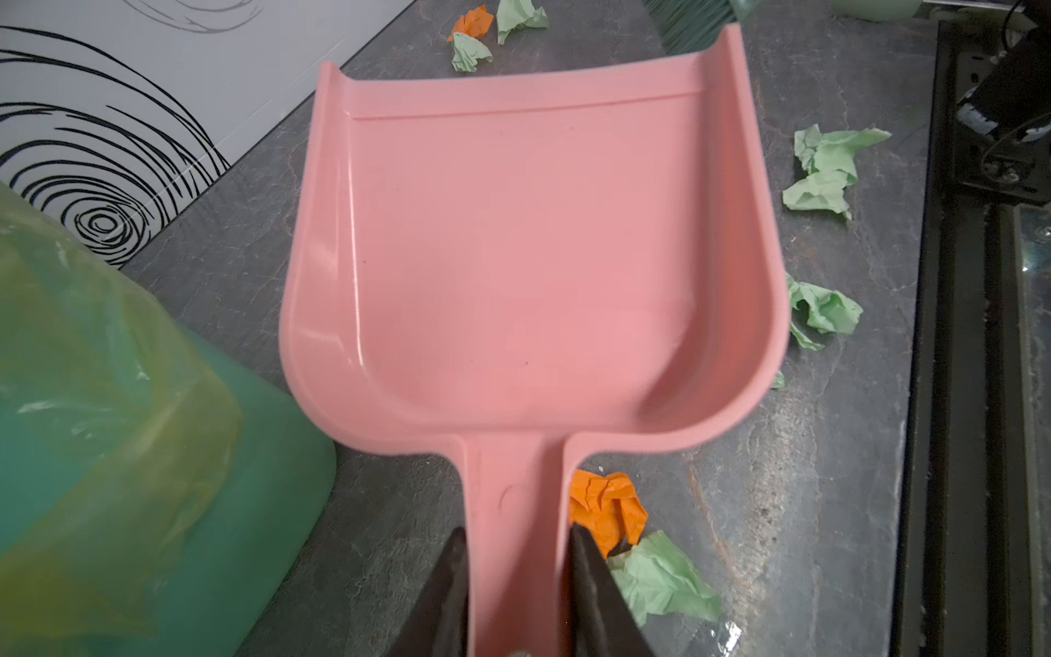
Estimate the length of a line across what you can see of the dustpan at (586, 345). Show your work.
True size ≈ 12.6 cm
Endpoints: (285, 374), (787, 327)
Size in pixels = sqrt((787 - 285)^2 + (374 - 327)^2) = 504 px
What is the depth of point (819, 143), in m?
0.36
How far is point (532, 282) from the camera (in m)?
0.13
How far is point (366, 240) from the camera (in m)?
0.13
